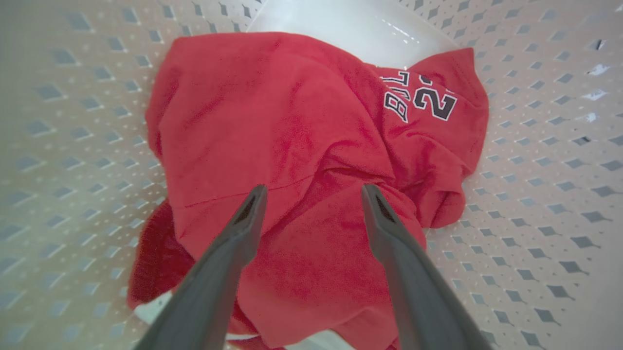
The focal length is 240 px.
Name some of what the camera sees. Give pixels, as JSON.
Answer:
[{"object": "red clothing", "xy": [292, 121]}]

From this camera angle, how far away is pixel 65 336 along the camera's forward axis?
4.21 inches
